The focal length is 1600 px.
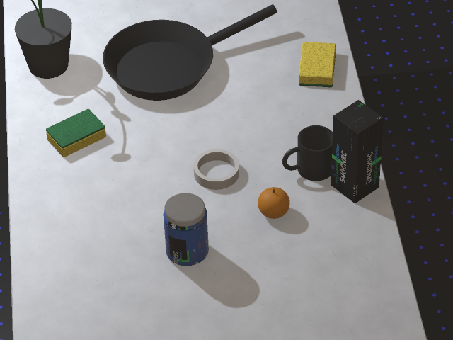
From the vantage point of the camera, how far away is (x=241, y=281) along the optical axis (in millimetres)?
3068

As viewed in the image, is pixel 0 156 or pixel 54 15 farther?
pixel 0 156

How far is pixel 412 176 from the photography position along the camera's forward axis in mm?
4137

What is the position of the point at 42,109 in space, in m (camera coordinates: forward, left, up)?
(3.422, 0.394, 0.129)

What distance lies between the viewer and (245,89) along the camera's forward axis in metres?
3.45

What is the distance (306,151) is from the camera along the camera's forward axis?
3.20m

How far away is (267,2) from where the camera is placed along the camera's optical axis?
3656mm

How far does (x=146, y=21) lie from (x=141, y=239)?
61.3 centimetres

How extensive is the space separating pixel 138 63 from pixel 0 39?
114.7cm

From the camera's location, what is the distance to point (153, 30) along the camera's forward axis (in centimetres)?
355.5

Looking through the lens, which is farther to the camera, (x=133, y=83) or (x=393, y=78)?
(x=393, y=78)

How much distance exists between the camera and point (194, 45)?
353.2 cm

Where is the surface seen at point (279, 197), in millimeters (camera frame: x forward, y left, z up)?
(3145, -104, -54)

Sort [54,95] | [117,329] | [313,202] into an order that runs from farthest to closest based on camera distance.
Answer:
1. [54,95]
2. [313,202]
3. [117,329]

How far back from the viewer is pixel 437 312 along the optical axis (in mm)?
3815

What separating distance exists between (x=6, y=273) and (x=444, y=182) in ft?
3.74

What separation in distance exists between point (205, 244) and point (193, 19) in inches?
28.55
